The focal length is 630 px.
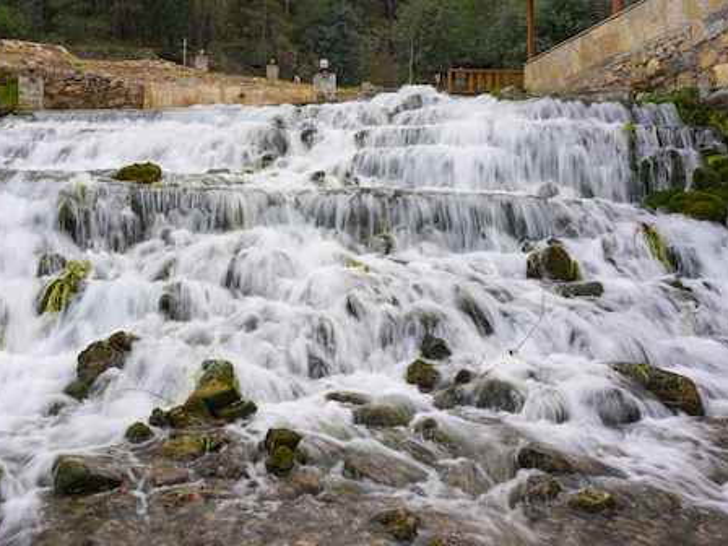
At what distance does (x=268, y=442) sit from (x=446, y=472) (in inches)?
42.2

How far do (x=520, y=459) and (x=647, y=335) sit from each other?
2785mm

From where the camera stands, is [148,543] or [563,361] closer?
[148,543]

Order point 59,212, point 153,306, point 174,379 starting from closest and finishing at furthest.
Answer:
point 174,379
point 153,306
point 59,212

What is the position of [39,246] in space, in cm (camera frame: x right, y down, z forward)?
(-358, -30, 667)

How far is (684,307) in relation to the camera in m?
6.71

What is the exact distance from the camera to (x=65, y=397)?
453cm

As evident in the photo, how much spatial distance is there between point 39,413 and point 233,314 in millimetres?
2028

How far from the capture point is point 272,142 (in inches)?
462

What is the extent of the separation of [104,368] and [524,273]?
466cm

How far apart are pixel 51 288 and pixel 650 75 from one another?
11400mm

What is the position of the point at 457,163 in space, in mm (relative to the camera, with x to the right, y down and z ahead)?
(1479, -1758, 10271)

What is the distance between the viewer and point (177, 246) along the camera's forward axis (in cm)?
706

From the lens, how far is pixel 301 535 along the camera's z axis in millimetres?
3004

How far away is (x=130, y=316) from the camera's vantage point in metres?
5.85

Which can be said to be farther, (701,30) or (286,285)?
(701,30)

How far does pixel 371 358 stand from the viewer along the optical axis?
5489mm

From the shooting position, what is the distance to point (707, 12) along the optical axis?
10.7 metres

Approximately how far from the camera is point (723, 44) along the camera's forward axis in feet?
33.9

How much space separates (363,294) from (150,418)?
2537 mm

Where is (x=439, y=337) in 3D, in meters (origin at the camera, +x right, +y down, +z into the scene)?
(0.67, 0.58, 5.79)

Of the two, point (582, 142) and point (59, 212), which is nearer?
point (59, 212)

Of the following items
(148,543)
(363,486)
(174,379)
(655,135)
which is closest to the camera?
(148,543)
